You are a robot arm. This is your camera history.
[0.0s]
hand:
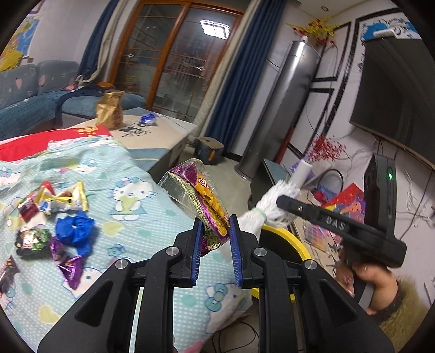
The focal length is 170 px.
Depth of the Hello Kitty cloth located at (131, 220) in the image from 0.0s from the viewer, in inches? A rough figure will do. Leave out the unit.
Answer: 10
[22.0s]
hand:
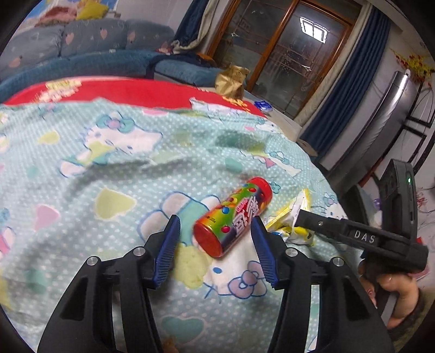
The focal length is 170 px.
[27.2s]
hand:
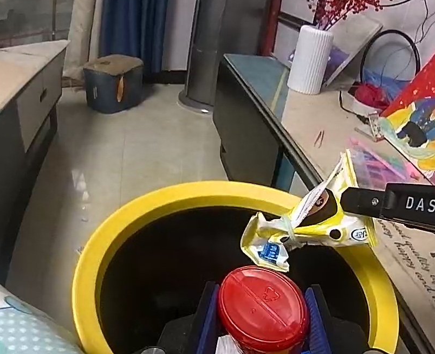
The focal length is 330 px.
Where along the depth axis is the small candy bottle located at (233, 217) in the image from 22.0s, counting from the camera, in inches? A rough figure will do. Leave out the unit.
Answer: 5
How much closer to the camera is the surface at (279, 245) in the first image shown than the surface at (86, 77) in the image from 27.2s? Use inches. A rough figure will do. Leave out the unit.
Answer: 45
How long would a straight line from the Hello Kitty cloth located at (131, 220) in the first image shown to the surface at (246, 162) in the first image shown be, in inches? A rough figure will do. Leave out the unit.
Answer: 69
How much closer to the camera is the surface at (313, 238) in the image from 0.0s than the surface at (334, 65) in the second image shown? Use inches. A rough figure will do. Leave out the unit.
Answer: 23
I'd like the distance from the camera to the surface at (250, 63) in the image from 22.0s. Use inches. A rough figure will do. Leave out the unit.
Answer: 76
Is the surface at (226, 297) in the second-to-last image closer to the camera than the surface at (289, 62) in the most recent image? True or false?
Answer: True
